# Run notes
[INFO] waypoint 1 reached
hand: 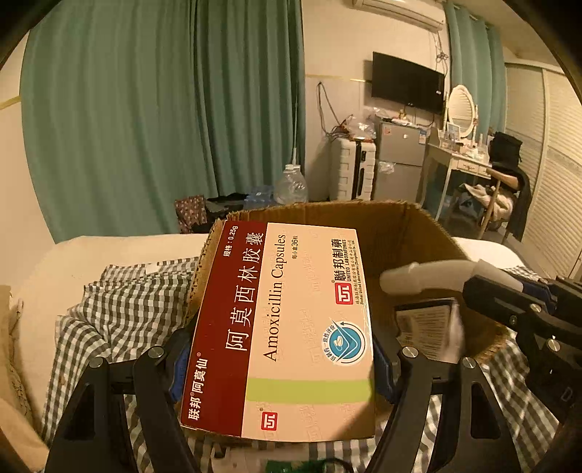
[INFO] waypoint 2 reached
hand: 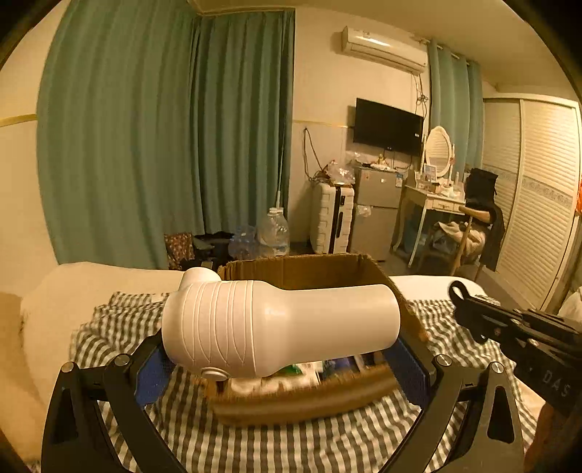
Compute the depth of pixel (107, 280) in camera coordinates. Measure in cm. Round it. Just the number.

51

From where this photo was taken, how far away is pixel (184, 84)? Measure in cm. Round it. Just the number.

142

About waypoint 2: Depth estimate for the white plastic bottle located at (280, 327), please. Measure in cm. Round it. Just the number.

9

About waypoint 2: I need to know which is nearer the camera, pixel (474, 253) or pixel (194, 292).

pixel (194, 292)

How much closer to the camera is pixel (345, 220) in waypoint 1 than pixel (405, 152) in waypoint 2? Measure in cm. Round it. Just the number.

148

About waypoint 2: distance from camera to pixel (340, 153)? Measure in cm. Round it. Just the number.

186

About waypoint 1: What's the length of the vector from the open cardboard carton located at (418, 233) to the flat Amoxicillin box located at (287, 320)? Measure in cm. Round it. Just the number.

26

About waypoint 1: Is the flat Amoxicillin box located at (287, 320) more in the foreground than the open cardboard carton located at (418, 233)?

Yes.

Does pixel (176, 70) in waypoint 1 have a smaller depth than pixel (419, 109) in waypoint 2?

Yes.

